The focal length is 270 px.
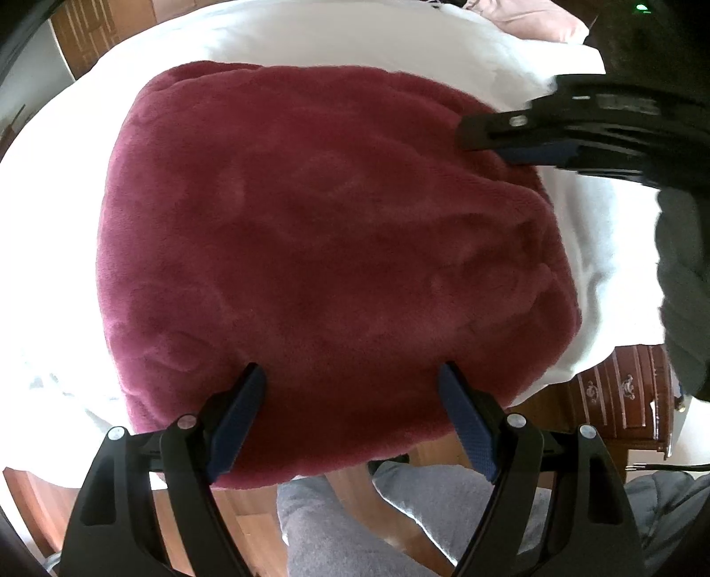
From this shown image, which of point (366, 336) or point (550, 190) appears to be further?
point (550, 190)

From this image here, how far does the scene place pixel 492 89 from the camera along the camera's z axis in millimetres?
295

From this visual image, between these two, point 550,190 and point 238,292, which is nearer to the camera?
point 238,292

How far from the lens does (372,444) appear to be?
11.3 cm

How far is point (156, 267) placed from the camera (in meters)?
0.102

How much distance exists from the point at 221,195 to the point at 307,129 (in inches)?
2.06

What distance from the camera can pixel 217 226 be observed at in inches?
4.34

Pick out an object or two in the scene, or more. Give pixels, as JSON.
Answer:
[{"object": "pink pillow", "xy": [532, 22]}, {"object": "carved wooden dresser", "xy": [622, 390]}, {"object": "white bed", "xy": [311, 40]}]

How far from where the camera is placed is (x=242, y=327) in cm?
11.2

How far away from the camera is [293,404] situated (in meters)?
0.115

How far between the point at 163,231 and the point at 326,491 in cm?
53.0

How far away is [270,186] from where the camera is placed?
116mm

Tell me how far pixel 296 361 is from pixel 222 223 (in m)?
0.071

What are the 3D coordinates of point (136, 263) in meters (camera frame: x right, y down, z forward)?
(-0.103, -0.015, 0.099)

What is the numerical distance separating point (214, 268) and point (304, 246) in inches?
1.65

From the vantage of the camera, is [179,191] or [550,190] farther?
[550,190]

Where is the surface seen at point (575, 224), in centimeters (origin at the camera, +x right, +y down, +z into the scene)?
(27.6, -8.8, 24.9)

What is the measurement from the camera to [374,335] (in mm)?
124
